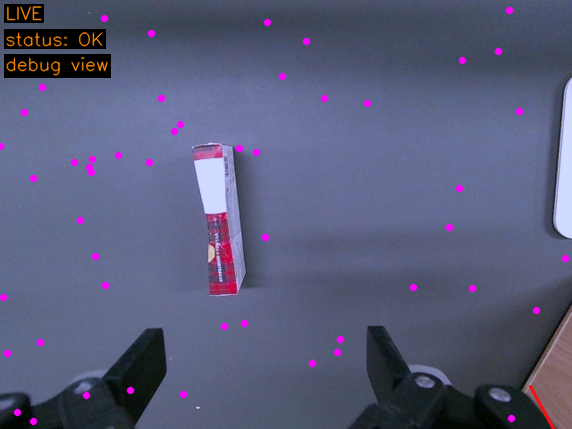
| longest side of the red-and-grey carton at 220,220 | 21.0 cm |
